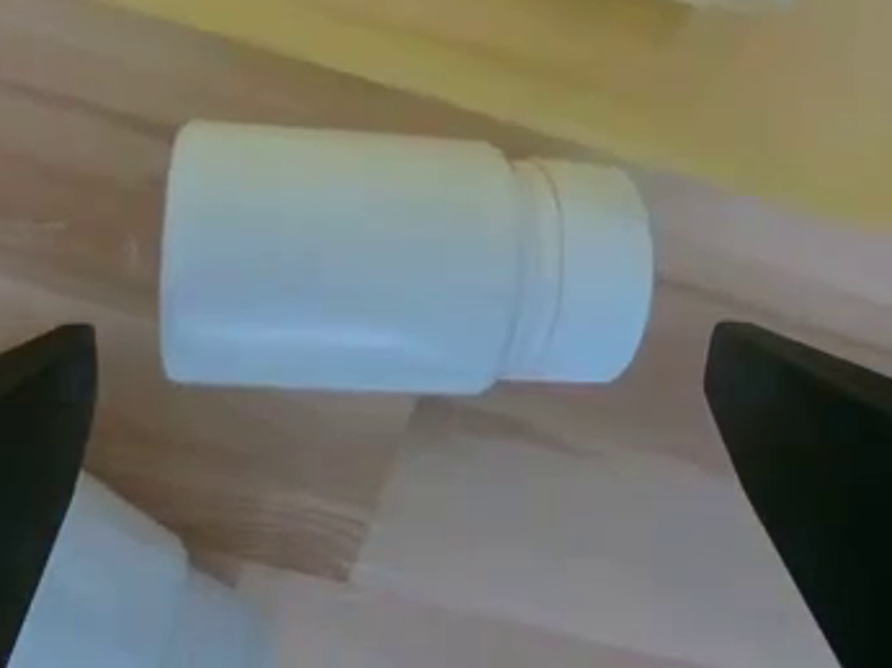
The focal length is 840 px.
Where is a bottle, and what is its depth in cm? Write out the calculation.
Location: (393, 261)
Edges: (162, 250), (652, 276)
Size in the image = sqrt((652 - 162)^2 + (276 - 250)^2) = 491 px
Actual size: about 7.0 cm
Depth = focal length * actual size / size in the image = 840 * 7.0 / 491 = 12.0 cm
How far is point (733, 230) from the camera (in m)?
0.160
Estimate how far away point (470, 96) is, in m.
0.150
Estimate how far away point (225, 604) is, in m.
0.147
